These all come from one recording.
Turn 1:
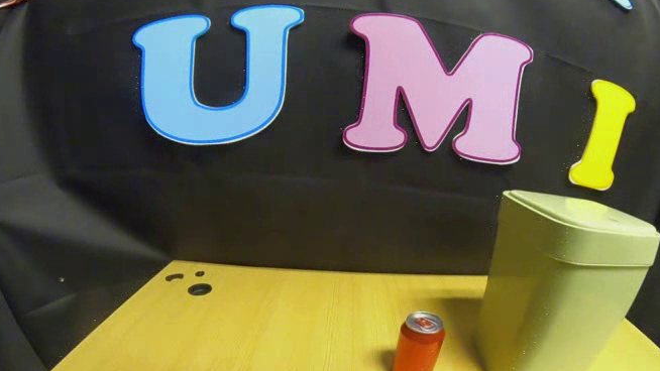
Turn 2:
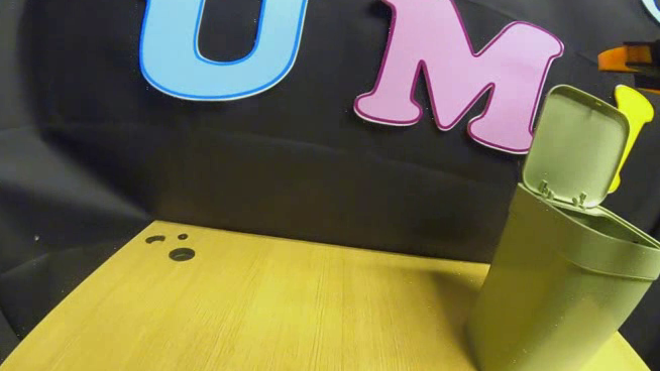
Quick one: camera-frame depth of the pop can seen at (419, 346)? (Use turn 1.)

approx. 34.8 cm

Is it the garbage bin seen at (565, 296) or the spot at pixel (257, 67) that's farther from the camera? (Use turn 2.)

the spot at pixel (257, 67)

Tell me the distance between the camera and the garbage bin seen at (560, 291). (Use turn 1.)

approx. 28.0 cm

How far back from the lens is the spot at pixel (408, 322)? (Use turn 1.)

approx. 37.1 cm

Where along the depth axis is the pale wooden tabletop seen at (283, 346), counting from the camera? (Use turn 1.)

approx. 44.5 cm

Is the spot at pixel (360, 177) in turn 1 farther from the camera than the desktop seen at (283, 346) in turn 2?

yes

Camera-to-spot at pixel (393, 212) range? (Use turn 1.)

approx. 64.4 cm

